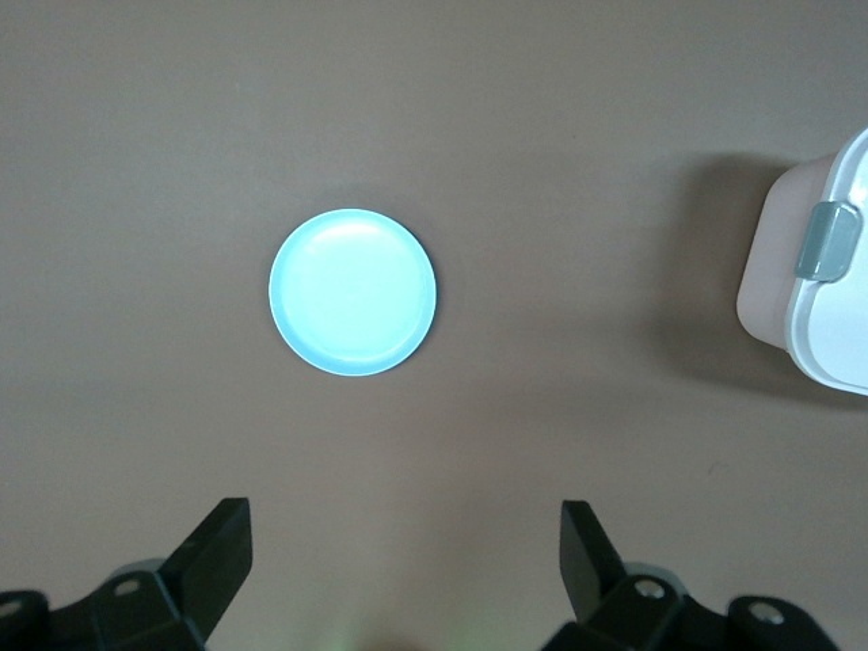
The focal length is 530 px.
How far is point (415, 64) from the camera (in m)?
0.56
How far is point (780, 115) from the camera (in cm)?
56.2
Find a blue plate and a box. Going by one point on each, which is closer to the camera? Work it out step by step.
Blue plate: at (353, 292), depth ≈ 59.5 cm
Box: at (814, 271), depth ≈ 43.5 cm
Comparison: 43.5 < 59.5
Answer: box
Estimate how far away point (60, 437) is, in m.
0.63
